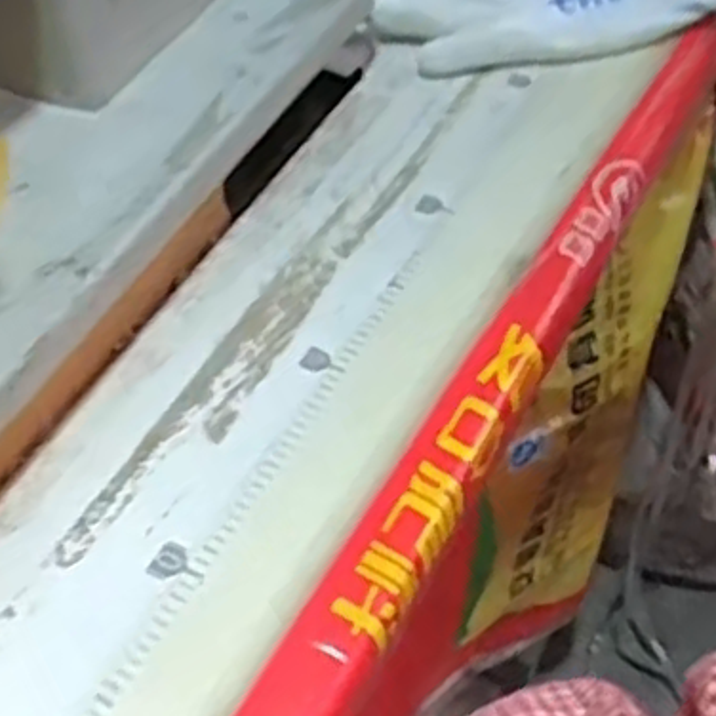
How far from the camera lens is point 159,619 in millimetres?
372

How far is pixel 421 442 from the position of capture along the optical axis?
0.413 metres

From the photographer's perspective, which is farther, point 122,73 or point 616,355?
point 616,355

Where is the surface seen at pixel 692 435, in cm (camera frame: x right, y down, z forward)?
(26.0, 6.0, 88.5)

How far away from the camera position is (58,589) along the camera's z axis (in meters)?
0.379

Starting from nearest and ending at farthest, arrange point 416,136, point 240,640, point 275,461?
point 240,640 → point 275,461 → point 416,136

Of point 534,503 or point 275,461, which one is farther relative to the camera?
point 534,503

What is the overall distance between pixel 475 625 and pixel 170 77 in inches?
21.41

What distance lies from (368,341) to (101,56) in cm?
15.6

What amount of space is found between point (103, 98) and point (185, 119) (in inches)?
1.41

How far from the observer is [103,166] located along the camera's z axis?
432 mm

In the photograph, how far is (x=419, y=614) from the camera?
2.172ft

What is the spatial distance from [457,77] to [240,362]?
0.208 meters

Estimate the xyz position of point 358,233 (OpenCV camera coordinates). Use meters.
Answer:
(0.000, -0.054, 0.491)

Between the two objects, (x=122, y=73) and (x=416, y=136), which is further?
(x=416, y=136)

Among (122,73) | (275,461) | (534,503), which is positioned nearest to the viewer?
(275,461)

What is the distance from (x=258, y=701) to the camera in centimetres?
35.1

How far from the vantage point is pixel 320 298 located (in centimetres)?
46.6

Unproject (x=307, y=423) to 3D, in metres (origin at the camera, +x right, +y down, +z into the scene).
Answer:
(-0.019, 0.024, 0.422)

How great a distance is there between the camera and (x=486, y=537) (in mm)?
705

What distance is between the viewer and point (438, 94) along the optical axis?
0.555 metres

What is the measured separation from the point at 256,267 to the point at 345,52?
0.155 metres

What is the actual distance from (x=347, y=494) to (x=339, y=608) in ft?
0.141
